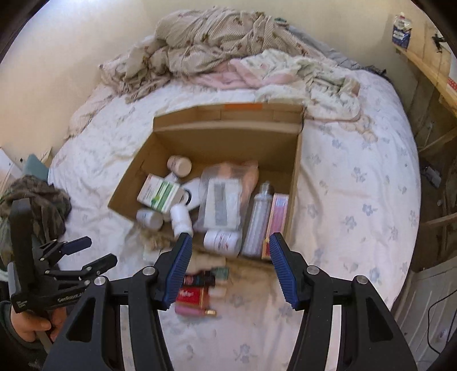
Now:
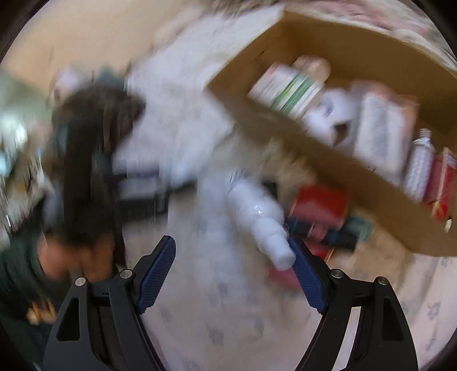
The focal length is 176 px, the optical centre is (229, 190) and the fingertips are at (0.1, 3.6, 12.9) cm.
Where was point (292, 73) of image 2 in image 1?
[160, 180]
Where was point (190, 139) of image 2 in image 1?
[109, 235]
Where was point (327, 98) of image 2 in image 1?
[187, 189]
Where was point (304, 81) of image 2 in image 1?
[168, 184]
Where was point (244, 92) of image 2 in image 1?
[134, 200]
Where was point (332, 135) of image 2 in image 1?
[190, 218]
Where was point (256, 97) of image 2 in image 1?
[141, 203]
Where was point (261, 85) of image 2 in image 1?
[142, 194]
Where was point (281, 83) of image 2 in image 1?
[154, 190]
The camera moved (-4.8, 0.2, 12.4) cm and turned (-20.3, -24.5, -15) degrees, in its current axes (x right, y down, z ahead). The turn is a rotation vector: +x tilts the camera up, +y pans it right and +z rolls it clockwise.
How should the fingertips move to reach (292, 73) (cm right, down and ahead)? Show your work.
In image 1: (160, 180)
Lens distortion: too large to triangulate
Depth ≈ 17.0 cm
Right of the camera ≈ 7.7 cm
Down from the camera ≈ -14.2 cm
From the fingertips = (right, down, depth) − fingertips = (7.7, -14.2, 17.0) − (0.1, 3.6, 12.9) = (7.6, -17.8, 4.1) cm
Would closing now pinch that exact spot? no
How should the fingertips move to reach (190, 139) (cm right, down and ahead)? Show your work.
In image 1: (109, 235)
Lens distortion: too large to triangulate
Depth ≈ 28.7 cm
Right of the camera ≈ -6.7 cm
Down from the camera ≈ -8.7 cm
From the fingertips = (right, down, depth) − fingertips = (-6.7, -8.7, 28.7) − (0.1, 3.6, 12.9) = (-6.8, -12.3, 15.8) cm
Would closing now pinch that exact spot? no
